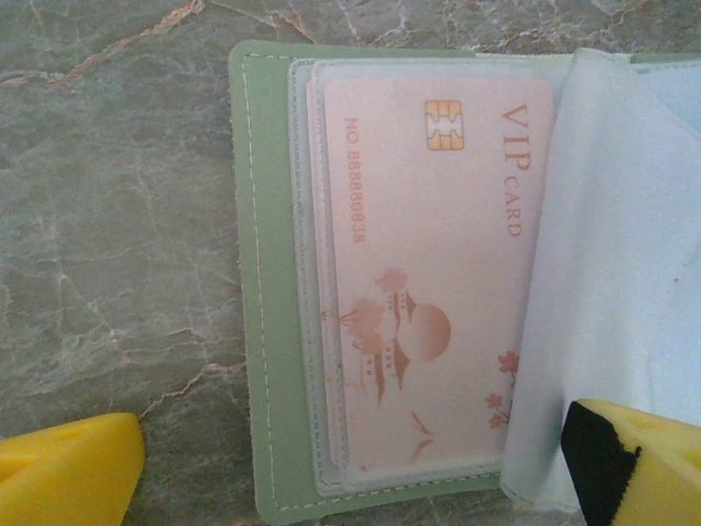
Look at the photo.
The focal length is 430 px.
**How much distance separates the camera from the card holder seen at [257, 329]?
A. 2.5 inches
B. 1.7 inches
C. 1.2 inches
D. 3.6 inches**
D

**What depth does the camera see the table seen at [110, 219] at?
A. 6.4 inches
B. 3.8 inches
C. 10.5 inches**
B

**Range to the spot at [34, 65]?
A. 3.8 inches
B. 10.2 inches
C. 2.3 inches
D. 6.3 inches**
A

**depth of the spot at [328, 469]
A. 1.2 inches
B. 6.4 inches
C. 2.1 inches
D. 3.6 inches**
D

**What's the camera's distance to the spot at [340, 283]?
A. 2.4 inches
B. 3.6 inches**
B

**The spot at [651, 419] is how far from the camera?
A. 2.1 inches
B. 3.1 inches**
B

